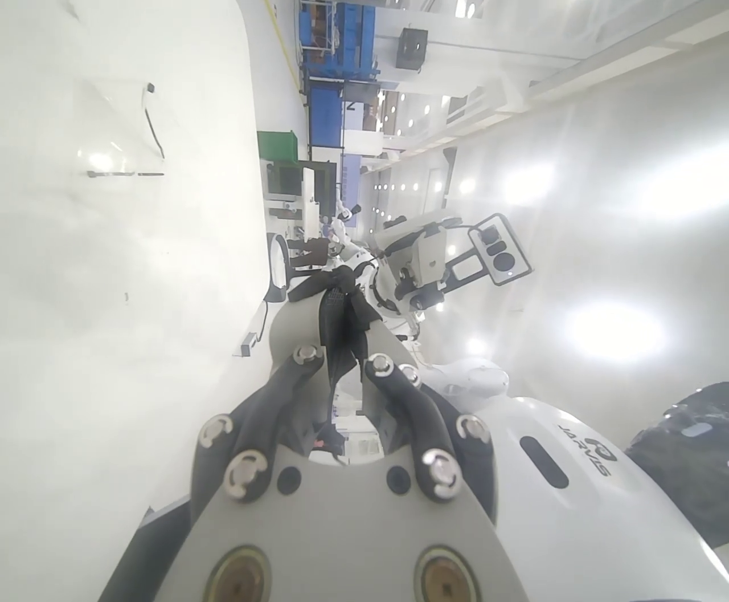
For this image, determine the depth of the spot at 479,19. Around 427.9 centimeters
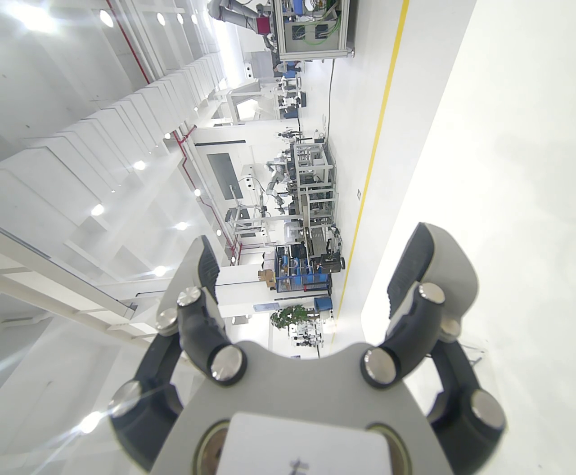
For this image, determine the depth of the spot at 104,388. Around 407.4 centimeters
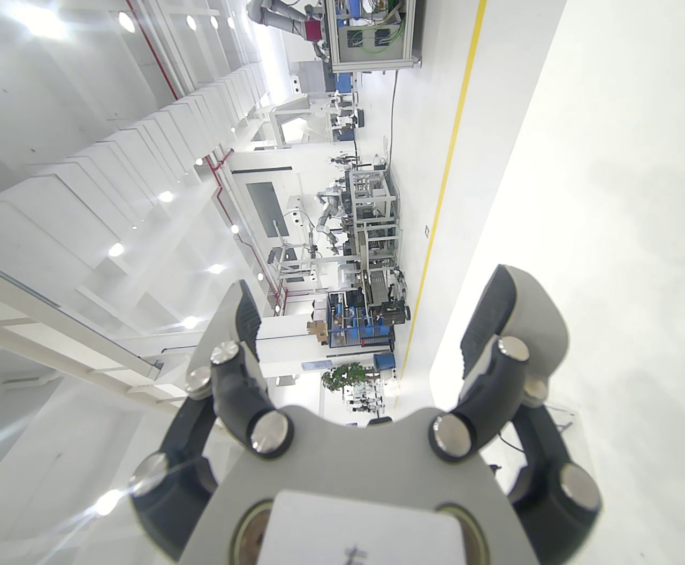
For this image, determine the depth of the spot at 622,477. Around 21.0 centimeters
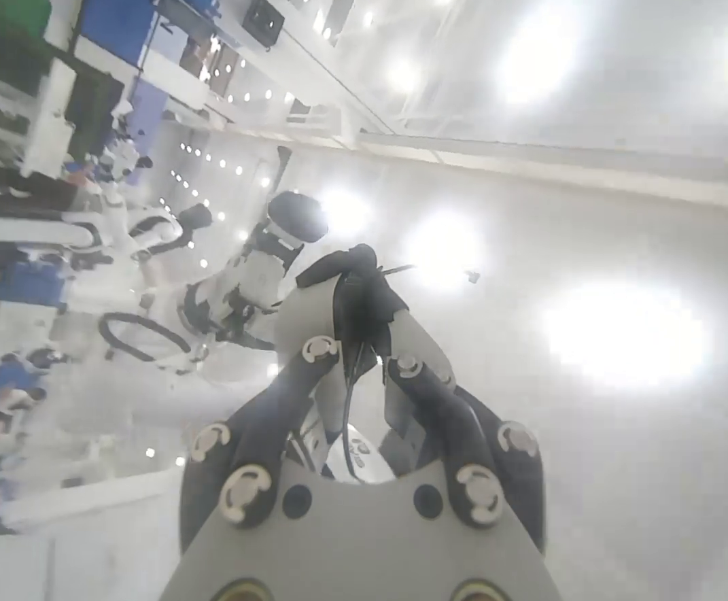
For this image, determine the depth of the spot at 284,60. Around 490.4 centimeters
